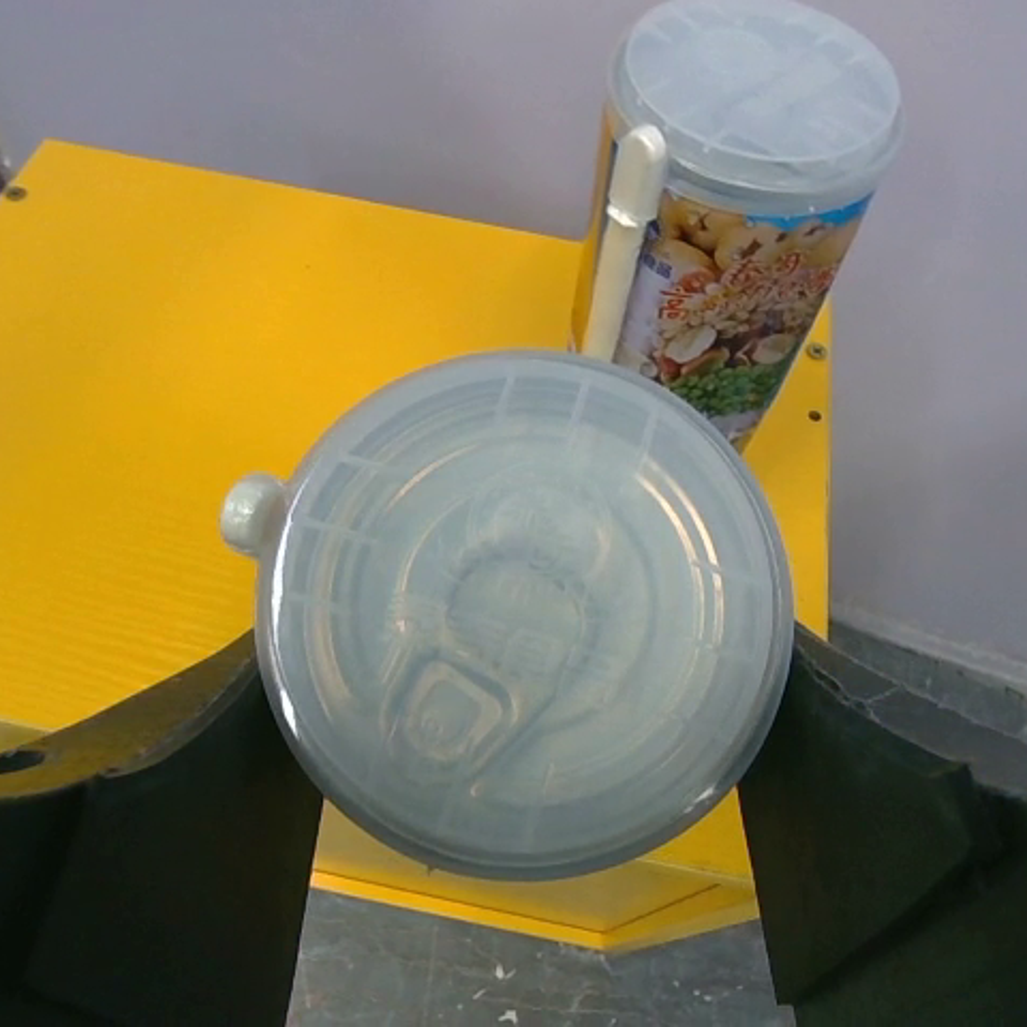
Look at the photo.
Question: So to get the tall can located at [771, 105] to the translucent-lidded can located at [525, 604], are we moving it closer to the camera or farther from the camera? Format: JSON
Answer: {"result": "closer"}

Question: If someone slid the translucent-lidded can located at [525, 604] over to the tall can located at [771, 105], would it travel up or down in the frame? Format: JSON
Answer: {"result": "up"}

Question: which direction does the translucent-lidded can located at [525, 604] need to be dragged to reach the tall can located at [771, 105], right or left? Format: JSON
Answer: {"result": "right"}

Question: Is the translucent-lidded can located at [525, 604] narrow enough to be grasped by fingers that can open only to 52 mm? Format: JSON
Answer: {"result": false}

